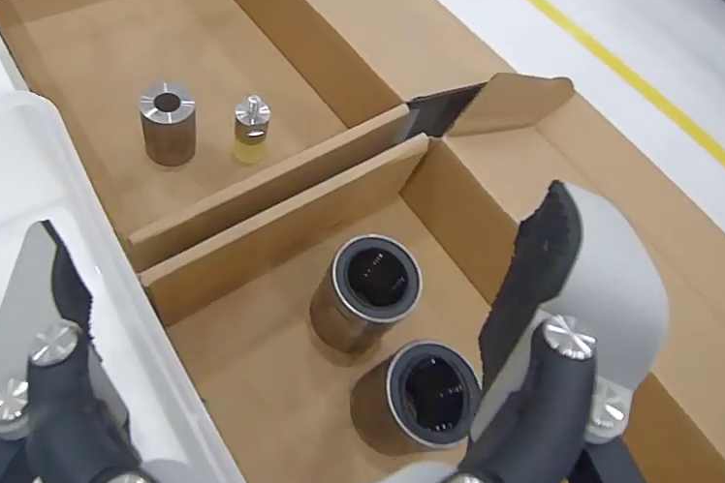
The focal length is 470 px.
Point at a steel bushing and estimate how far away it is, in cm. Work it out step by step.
Pixel: (168, 122)
Edges: (165, 84), (170, 166)
Span in the image = √((170 − 165)² + (166 − 84)²) = 82 px
Real span ≈ 6.0 cm
Depth = focal length × real span ÷ span in the image = 470 × 6.0 ÷ 82 = 34.4 cm
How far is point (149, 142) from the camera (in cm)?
33.3
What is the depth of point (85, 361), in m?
0.08
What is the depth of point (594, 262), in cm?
8.3
